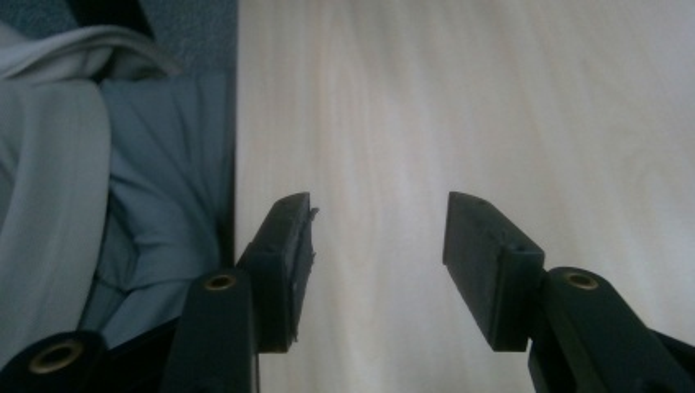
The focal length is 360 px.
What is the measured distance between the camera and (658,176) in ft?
0.747

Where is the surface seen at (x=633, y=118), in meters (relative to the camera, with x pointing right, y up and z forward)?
(0.197, 0.053, 0.243)

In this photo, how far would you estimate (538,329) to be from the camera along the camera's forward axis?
0.228 feet

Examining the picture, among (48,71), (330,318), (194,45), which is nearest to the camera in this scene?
(330,318)

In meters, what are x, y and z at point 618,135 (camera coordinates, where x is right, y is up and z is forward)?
(0.182, 0.041, 0.236)

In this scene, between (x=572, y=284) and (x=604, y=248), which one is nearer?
(x=572, y=284)

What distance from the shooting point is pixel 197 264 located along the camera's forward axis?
0.213m

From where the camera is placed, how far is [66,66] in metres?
0.276

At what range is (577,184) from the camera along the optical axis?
0.718ft

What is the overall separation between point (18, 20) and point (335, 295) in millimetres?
1295

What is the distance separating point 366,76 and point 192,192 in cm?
14.6

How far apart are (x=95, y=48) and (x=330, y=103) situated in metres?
0.228

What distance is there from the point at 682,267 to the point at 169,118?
351 mm

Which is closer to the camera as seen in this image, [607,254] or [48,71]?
[607,254]

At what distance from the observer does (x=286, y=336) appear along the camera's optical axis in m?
0.075

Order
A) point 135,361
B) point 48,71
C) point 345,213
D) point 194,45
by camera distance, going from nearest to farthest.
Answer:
point 135,361, point 345,213, point 48,71, point 194,45

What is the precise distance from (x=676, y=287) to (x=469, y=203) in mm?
197

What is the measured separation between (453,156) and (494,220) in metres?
0.142

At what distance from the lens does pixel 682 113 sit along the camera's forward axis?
0.249 meters

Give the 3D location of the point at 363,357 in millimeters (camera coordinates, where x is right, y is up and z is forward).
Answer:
(8, -78, 171)

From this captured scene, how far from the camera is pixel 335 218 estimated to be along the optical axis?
195 mm

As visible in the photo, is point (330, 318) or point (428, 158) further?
point (428, 158)

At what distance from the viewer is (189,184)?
0.837 ft
